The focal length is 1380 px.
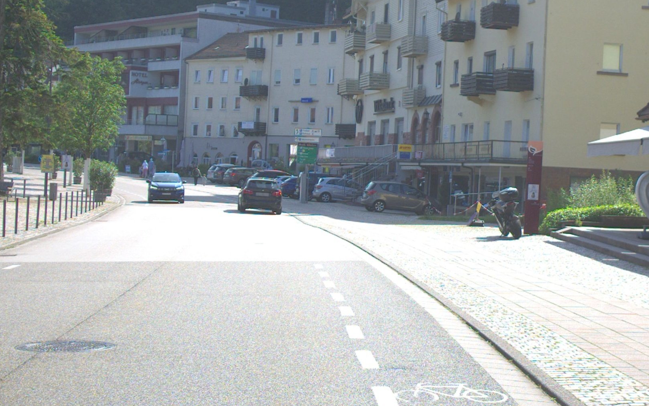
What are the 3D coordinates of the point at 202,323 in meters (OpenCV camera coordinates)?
(-1.26, 1.23, 14.23)

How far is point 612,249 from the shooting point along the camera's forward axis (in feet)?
97.2

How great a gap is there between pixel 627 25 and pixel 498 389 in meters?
57.0

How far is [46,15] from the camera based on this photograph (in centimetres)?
5667

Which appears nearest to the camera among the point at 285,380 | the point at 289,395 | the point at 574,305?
the point at 289,395

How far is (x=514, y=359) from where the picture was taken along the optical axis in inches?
465

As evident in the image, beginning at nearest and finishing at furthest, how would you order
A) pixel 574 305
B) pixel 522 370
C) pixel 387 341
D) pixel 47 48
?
pixel 522 370 → pixel 387 341 → pixel 574 305 → pixel 47 48

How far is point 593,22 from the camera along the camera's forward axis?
211 ft

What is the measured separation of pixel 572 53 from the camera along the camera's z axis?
64147 millimetres

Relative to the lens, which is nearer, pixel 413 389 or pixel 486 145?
pixel 413 389

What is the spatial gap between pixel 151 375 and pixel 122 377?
0.78ft

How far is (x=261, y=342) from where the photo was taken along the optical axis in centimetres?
1265

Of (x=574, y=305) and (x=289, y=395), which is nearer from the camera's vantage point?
(x=289, y=395)

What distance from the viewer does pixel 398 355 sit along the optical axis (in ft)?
39.1

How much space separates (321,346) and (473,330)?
2056mm

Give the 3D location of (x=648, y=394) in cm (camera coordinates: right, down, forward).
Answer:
(231, 135, 980)

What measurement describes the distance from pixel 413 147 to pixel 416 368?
66.7 metres

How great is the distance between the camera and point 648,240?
2994 centimetres

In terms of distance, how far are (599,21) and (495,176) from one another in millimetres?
12020

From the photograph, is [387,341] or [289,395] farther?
[387,341]

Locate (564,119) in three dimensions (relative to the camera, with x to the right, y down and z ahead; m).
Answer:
(11.19, -3.86, 64.14)

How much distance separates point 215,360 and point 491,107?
2512 inches

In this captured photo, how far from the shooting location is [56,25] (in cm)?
5830
